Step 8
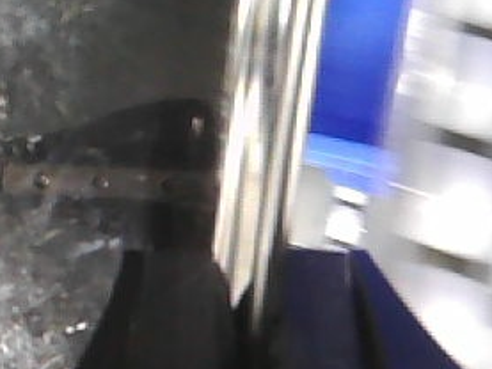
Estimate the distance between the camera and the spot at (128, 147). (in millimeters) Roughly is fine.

184

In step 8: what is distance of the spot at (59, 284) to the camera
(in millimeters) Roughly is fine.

188

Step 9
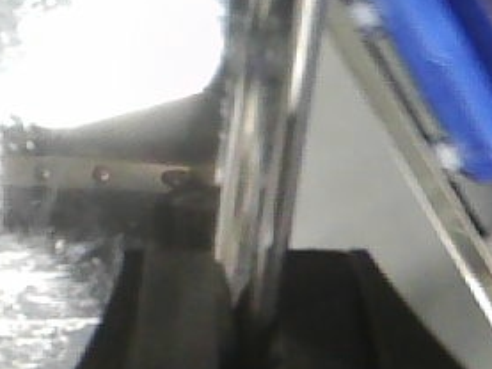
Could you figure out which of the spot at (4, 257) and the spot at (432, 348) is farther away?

spot at (4, 257)

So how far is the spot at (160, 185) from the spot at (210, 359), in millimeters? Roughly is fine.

33

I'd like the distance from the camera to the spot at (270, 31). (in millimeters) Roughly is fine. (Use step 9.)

125

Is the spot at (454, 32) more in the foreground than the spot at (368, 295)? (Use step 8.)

No

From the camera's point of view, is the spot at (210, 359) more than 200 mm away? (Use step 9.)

No

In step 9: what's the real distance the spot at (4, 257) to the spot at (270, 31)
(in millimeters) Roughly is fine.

48

